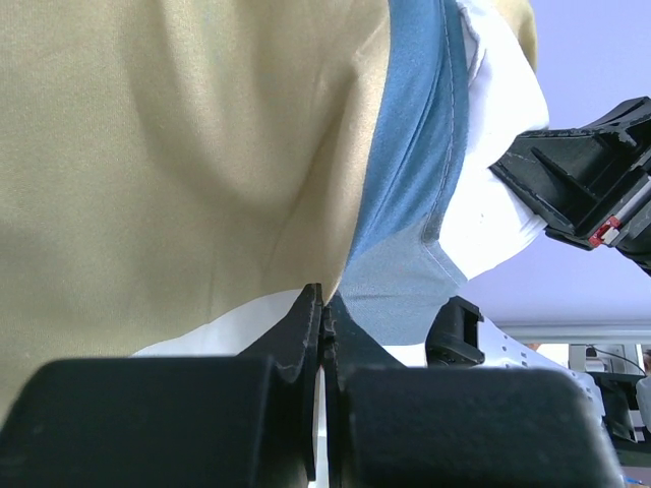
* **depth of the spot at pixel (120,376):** 3.4 cm
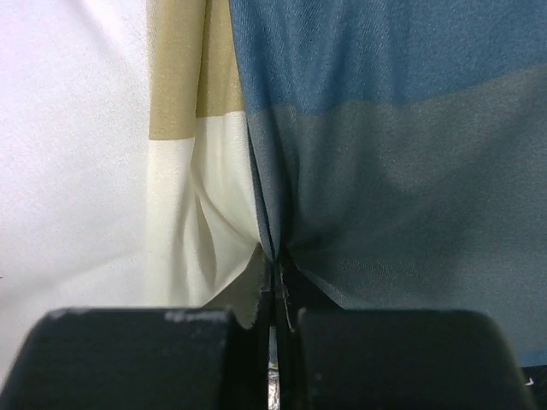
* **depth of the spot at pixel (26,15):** 10.4 cm
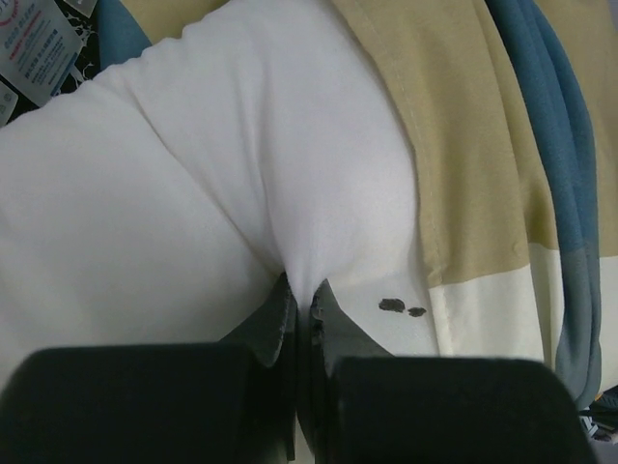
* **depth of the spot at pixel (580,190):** 16.9 cm
